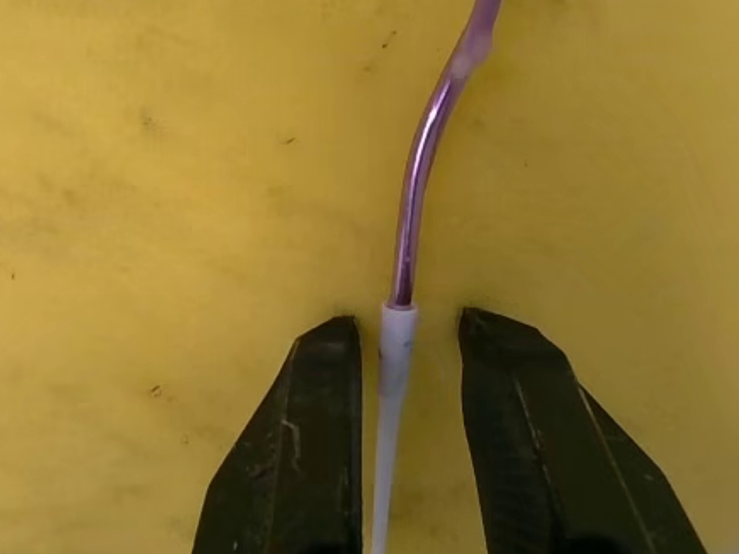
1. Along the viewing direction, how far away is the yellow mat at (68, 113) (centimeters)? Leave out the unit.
8.5
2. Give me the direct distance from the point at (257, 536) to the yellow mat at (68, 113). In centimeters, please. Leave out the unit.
5.8
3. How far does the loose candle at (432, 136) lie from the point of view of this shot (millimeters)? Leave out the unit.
87
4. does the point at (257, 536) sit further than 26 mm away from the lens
Yes.
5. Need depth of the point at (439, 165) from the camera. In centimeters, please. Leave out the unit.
8.9
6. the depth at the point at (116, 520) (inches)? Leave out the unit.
4.0
